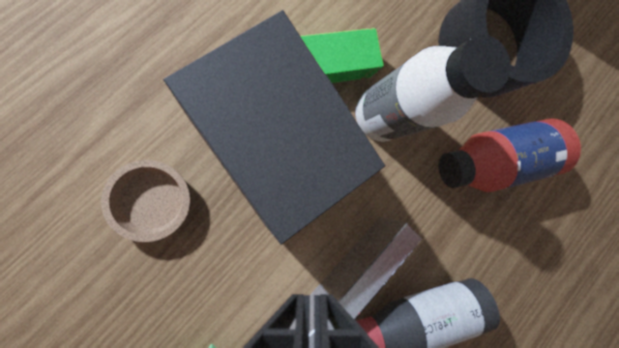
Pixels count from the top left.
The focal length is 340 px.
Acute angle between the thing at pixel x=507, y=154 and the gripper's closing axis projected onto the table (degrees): 12
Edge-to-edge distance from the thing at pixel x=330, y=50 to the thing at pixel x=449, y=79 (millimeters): 8
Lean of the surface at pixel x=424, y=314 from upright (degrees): 49
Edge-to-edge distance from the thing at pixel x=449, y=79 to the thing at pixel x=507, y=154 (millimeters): 33
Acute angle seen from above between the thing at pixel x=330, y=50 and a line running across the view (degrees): 12
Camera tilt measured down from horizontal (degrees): 77
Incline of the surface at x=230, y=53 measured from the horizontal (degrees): 0
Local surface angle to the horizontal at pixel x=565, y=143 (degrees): 6
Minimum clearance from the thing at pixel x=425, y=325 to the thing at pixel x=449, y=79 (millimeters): 129
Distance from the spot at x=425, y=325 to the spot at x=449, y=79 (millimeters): 179
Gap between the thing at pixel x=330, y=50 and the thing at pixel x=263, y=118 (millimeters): 12
